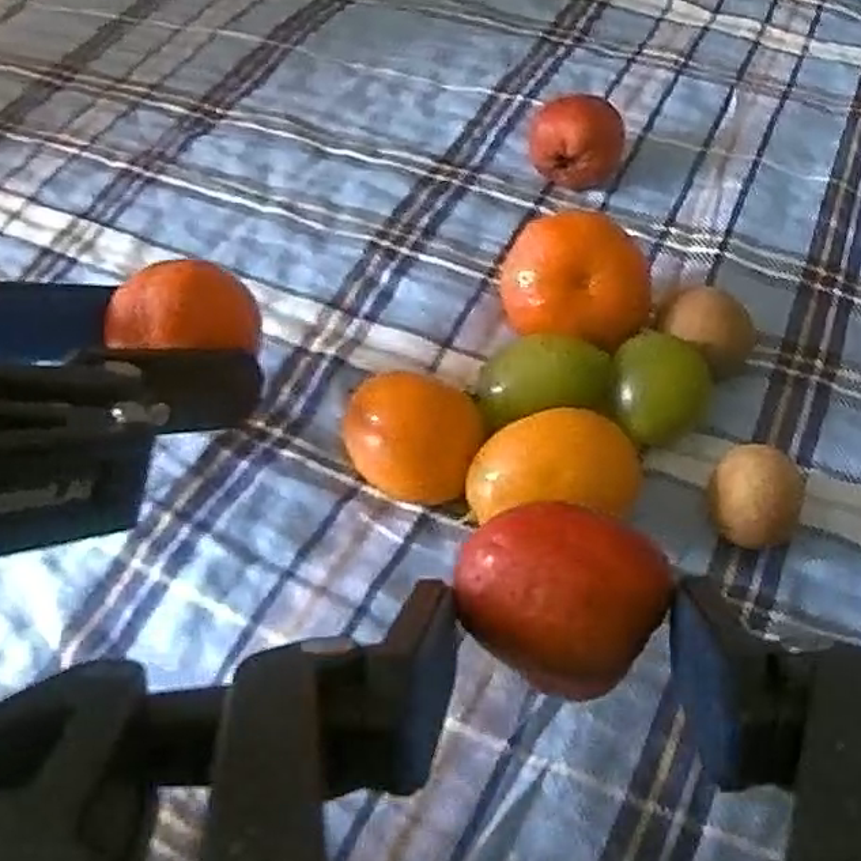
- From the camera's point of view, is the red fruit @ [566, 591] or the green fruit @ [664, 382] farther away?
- The green fruit is the farther one.
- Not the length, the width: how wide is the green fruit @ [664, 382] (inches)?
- My estimate is 1 in.
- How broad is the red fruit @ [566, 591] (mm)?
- Best guess: 29 mm.
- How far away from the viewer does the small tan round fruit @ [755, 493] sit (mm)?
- Maybe 225 mm.
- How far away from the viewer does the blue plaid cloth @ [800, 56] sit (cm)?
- About 39 cm.
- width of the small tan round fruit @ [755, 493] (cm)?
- 2 cm
